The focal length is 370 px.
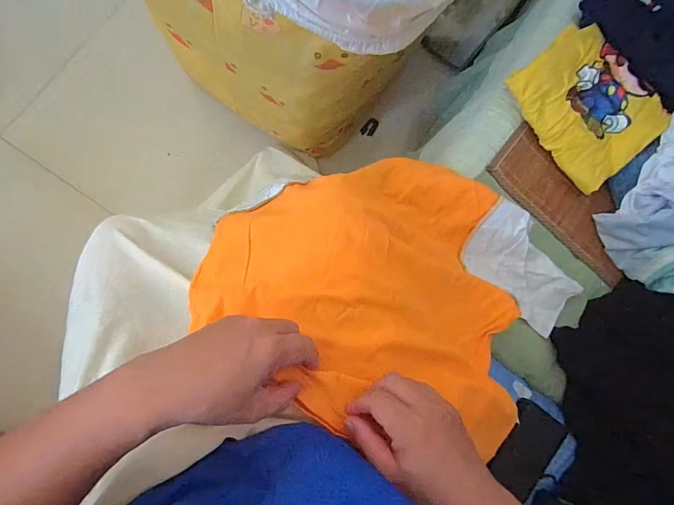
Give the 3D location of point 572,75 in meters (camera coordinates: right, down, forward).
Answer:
(0.355, -0.266, 0.552)

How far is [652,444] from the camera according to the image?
1.642ft

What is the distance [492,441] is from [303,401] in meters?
0.23

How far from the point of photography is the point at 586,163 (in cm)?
54.8

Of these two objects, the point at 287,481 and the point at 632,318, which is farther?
the point at 632,318

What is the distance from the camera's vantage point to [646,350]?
516 millimetres

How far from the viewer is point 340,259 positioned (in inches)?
14.97

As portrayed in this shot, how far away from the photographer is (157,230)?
448 mm

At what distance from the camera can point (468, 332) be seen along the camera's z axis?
431 mm

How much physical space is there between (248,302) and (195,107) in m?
0.99

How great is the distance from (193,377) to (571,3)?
77.7cm

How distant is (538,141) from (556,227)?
13.4 centimetres

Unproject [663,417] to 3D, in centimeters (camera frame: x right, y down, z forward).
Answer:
(44.4, 22.5, 50.0)

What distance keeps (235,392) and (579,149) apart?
1.909ft

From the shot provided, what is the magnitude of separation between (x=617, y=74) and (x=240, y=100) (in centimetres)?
64.7

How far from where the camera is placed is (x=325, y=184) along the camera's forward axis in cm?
43.7

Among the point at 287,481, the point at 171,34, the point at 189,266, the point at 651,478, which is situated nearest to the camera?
the point at 287,481

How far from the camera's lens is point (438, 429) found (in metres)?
0.28

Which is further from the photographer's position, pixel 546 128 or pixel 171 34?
pixel 171 34

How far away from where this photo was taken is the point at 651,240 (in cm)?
51.1

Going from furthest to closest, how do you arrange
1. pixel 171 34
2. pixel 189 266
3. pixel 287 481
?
1. pixel 171 34
2. pixel 189 266
3. pixel 287 481

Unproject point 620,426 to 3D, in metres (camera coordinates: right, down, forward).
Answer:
(0.404, 0.249, 0.524)

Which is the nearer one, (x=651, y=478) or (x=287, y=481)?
(x=287, y=481)
